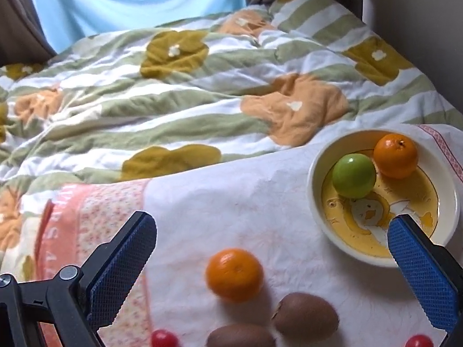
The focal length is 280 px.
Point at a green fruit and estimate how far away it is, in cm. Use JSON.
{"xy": [355, 172], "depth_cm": 29.9}
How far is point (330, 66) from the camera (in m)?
0.778
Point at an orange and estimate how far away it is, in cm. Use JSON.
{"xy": [233, 273], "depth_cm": 23.1}
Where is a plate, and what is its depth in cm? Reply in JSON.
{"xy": [357, 225], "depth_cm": 30.0}
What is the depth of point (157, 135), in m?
0.661
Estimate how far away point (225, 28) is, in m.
1.005
